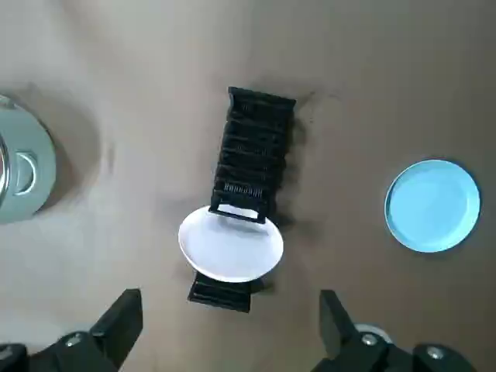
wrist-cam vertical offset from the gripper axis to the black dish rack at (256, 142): 9.0 cm up
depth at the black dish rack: 56.8 cm
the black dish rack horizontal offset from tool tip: 2.0 cm right
